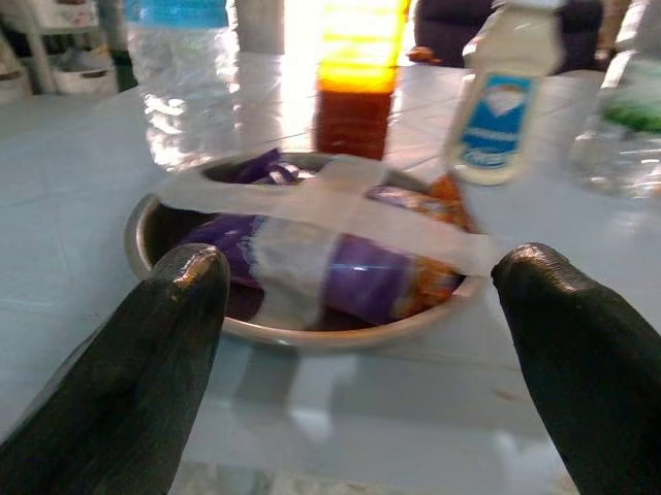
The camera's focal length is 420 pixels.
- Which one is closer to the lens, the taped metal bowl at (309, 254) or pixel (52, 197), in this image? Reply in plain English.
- Comparing how far the taped metal bowl at (309, 254) and pixel (52, 197) are from the camera, the nearer is the taped metal bowl at (309, 254).
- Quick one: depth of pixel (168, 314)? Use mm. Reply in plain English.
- The range from the camera to pixel (168, 314) is 69 mm.
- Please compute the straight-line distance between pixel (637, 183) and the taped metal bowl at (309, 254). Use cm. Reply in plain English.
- The direct distance between pixel (637, 183) and the taped metal bowl at (309, 254) works out to 28.4 cm.
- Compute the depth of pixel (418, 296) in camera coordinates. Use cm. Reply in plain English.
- Looking through the camera, pixel (418, 296) is about 15.2 cm away.
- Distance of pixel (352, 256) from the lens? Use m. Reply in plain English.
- Pixel (352, 256) sits 0.154 m from the camera.
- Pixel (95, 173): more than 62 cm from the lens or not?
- no
